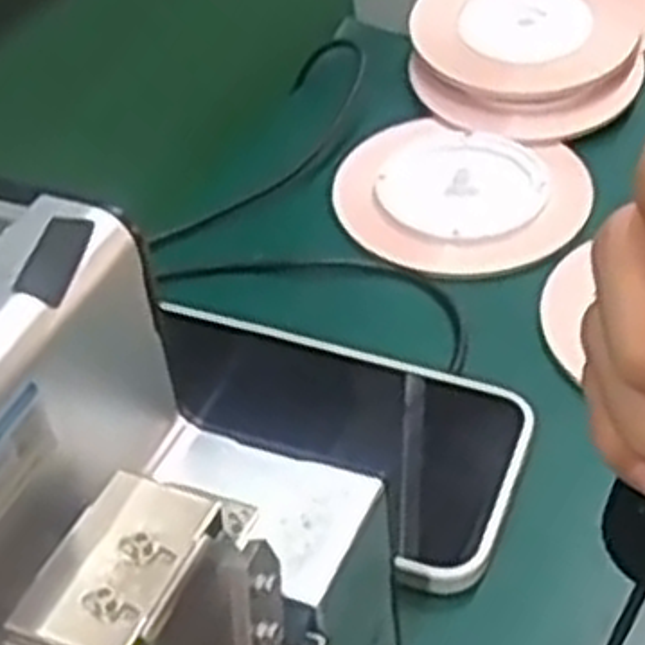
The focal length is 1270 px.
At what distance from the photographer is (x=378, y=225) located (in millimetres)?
491

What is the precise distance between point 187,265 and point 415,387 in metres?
0.114

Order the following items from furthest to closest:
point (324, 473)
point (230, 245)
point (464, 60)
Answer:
point (464, 60), point (230, 245), point (324, 473)

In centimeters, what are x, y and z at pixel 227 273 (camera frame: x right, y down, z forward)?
(-3.5, -1.8, 48.3)

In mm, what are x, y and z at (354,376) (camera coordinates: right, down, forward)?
(11, 18, 427)

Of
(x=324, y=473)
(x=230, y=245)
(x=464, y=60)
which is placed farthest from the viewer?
(x=464, y=60)

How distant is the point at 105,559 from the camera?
0.888ft

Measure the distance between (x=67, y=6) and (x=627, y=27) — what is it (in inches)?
14.14

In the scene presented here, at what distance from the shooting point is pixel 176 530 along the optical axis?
0.900 ft

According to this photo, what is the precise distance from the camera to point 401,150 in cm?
52.1

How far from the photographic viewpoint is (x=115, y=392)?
1.074 feet

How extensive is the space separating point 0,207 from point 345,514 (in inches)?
4.18

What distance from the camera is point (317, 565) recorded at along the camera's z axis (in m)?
0.293

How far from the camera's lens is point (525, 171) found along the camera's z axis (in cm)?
50.9

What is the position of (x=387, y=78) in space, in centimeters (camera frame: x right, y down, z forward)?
(2.9, -10.6, 55.3)

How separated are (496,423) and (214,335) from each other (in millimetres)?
102

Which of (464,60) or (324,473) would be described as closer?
(324,473)

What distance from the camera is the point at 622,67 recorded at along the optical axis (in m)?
0.540

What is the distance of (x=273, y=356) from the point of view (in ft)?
1.426

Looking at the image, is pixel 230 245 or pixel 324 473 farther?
pixel 230 245

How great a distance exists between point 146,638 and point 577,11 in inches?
15.32

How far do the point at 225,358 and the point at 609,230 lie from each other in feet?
0.676
